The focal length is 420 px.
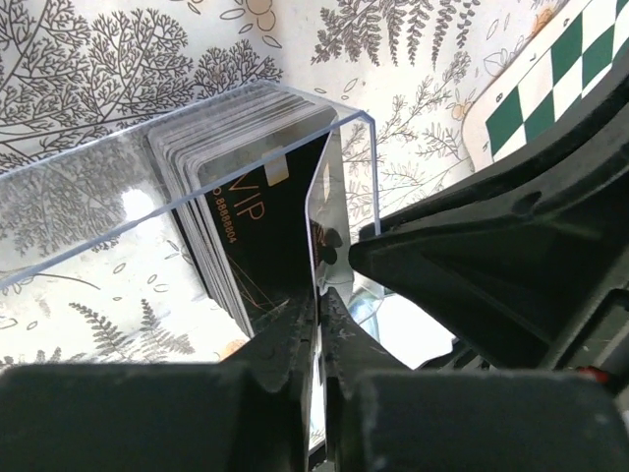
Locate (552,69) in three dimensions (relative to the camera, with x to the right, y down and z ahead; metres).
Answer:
(0.174, -0.122, 0.304)

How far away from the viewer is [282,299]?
0.170m

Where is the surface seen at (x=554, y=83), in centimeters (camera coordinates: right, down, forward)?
(18.1, -11.5, 31.3)

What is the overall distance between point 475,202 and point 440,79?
0.125 m

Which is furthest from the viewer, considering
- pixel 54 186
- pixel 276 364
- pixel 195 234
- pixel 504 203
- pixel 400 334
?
pixel 400 334

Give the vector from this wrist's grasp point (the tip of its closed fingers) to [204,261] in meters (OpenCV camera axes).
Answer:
(-0.045, -0.010, 0.023)

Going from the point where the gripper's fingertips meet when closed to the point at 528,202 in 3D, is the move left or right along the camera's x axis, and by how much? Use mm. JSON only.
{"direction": "right", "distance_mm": 56}

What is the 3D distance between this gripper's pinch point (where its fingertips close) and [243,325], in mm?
39

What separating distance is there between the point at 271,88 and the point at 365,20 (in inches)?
2.36

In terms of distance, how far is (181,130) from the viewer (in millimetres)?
152

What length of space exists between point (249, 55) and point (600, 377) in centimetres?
16.2

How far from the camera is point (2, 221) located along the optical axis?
0.142 meters

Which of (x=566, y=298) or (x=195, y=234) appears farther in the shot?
(x=195, y=234)

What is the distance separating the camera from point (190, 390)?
0.107ft

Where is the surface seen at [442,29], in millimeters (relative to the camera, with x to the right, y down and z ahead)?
(68, -109, 222)

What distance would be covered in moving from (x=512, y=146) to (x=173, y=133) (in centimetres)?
26.2

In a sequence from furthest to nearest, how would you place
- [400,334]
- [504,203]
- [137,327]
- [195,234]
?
1. [400,334]
2. [137,327]
3. [195,234]
4. [504,203]

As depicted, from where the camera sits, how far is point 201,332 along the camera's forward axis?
8.58 inches

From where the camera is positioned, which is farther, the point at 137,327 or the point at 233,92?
the point at 137,327

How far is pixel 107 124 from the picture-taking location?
14.8cm

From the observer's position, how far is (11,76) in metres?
0.127

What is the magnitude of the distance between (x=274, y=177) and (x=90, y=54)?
0.070 m

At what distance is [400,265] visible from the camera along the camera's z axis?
0.151m

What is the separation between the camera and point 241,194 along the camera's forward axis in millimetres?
137

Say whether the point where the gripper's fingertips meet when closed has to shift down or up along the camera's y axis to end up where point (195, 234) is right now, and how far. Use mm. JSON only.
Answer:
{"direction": "up", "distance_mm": 21}

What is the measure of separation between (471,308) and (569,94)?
28.3 cm

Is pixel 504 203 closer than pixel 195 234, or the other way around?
pixel 504 203
